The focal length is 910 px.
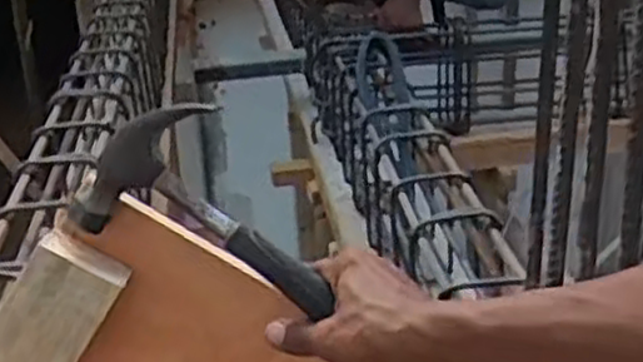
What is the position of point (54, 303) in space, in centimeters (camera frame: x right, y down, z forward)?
(-16.8, 7.7, 58.1)

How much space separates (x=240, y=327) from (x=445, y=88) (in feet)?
4.46

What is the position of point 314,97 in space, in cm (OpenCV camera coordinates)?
(-1.5, -18.3, 198.0)

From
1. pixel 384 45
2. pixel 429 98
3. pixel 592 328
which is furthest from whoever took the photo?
pixel 429 98

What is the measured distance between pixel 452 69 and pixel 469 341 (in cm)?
146.6

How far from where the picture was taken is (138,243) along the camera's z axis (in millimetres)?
605

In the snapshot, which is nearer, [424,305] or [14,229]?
[424,305]

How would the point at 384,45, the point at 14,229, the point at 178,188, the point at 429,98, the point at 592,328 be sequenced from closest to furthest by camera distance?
the point at 592,328
the point at 178,188
the point at 14,229
the point at 384,45
the point at 429,98

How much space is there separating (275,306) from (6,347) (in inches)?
6.76

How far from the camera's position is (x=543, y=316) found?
0.46m

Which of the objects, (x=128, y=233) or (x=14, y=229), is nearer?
(x=128, y=233)

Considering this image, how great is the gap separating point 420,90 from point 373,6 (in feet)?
0.70

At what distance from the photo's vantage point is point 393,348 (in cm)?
51.3

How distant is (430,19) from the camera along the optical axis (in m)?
1.94

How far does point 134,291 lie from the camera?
0.61 m

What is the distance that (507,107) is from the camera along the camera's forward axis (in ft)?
6.45

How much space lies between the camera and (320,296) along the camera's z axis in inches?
22.42

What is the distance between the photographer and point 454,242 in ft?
4.12

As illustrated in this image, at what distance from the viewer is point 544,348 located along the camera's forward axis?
1.500 ft

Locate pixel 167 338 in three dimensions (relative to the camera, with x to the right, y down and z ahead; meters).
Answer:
(-0.104, 0.106, 0.619)

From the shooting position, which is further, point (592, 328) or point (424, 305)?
point (424, 305)

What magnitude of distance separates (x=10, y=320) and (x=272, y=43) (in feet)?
7.92

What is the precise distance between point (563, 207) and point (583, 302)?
218 millimetres
